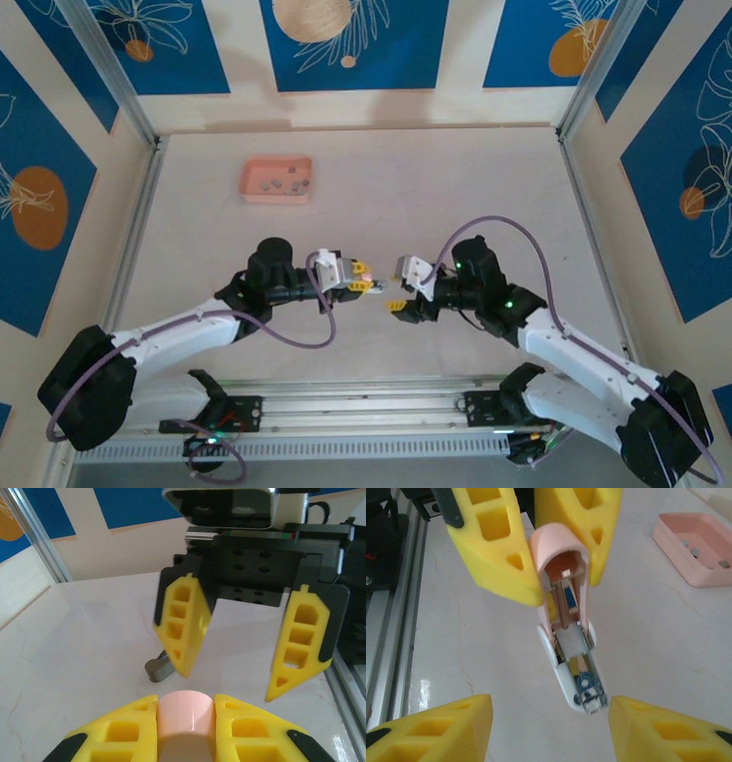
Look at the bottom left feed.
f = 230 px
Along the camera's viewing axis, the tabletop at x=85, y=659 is 423 millimeters out.
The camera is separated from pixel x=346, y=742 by 241 millimeters.
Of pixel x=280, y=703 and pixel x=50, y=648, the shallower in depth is pixel x=280, y=703.
